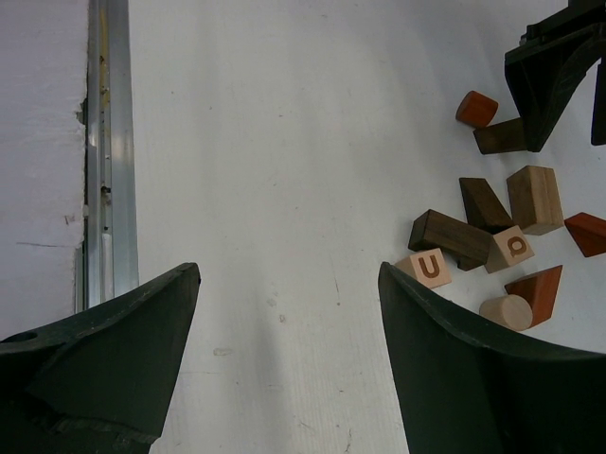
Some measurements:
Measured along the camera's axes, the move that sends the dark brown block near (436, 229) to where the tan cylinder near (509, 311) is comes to 5.5 cm to the right, 6.7 cm down and 1.3 cm back.
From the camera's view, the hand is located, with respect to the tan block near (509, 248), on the left.
